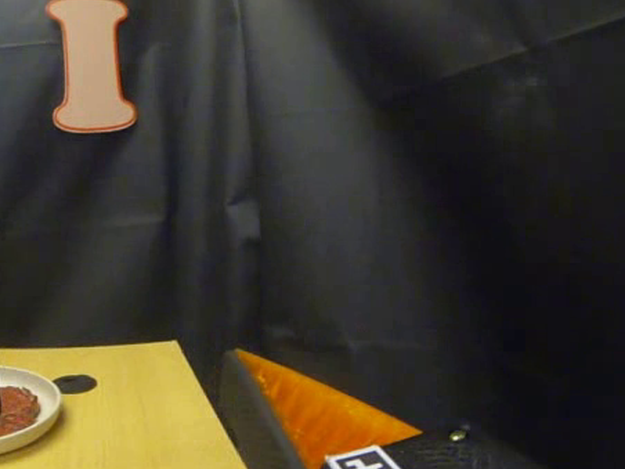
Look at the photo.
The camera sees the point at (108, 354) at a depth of 53 centimetres.
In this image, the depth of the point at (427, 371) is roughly 58 centimetres.
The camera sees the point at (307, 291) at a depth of 73 centimetres.
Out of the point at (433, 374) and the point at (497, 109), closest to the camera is the point at (497, 109).
